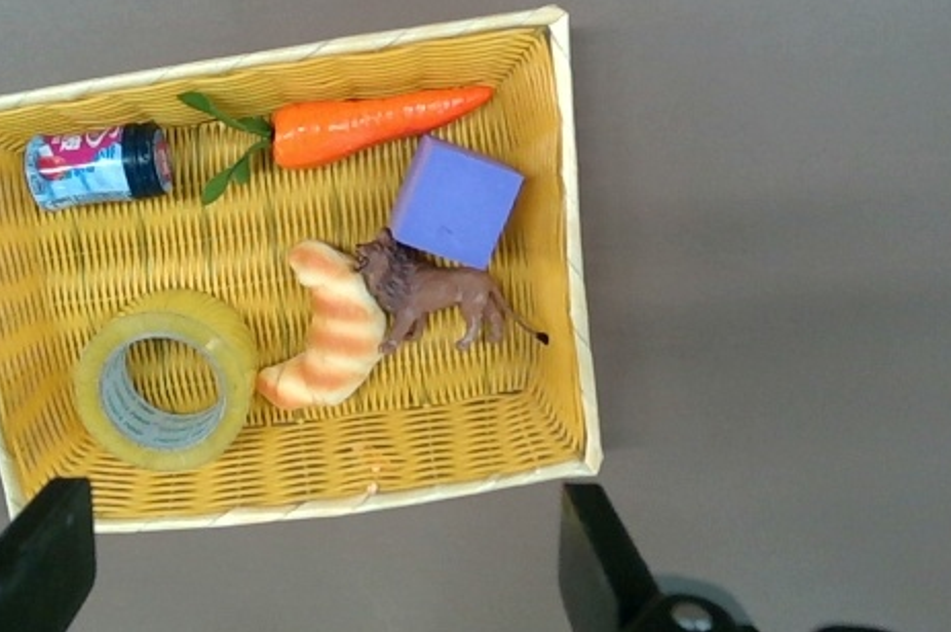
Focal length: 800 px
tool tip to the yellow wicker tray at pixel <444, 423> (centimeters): 39.3
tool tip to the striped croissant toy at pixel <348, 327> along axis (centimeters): 34.9
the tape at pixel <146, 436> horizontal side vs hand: left
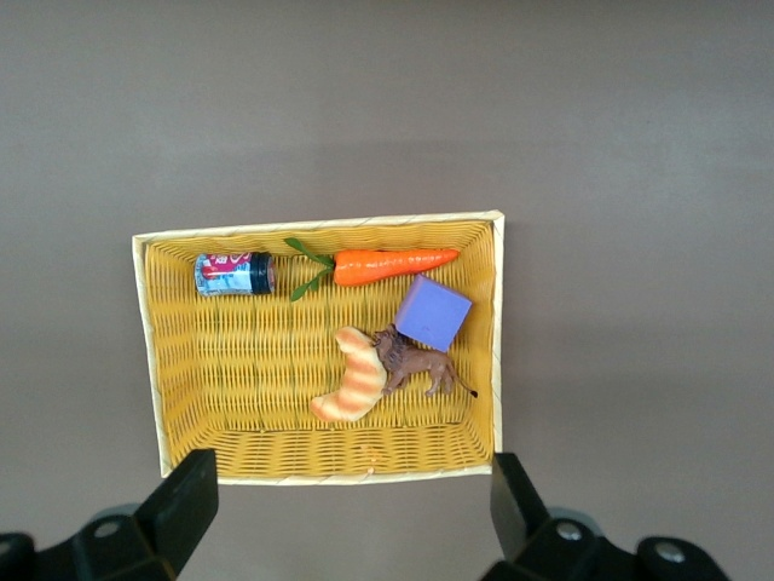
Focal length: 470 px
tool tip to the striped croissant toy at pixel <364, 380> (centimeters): 37.8
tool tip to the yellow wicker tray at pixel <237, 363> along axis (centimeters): 40.1
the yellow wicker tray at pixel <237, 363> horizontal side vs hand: left
